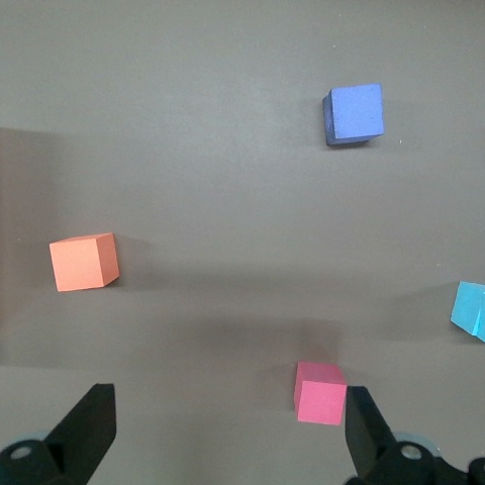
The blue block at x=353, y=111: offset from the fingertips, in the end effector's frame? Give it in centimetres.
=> right: 12.4 centimetres; up: 19.6 centimetres; forward: 31.7 centimetres
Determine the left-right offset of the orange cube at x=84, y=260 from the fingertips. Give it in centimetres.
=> left: 20.5 centimetres
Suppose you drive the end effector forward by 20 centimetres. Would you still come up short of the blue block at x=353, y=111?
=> yes
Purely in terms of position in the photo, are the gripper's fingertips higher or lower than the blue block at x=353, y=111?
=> lower
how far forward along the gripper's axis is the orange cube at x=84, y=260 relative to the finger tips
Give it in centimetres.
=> 32.4 centimetres
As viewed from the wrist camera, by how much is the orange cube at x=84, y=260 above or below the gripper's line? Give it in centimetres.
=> up: 1.7 centimetres
